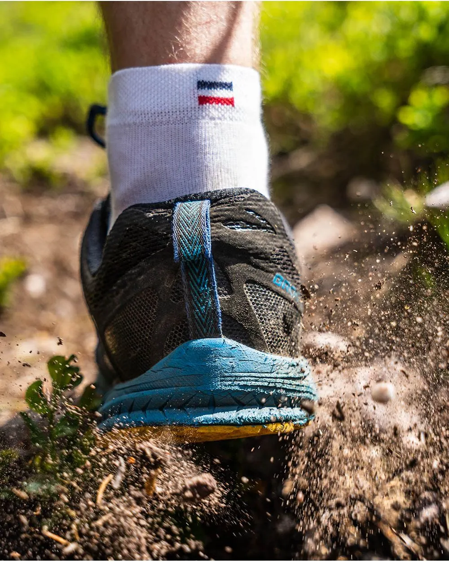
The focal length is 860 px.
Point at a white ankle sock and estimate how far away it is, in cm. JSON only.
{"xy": [183, 132], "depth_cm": 36.5}
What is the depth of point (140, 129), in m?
0.369
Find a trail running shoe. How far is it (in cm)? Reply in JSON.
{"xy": [197, 317], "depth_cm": 34.4}
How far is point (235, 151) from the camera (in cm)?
36.7
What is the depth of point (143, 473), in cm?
34.7
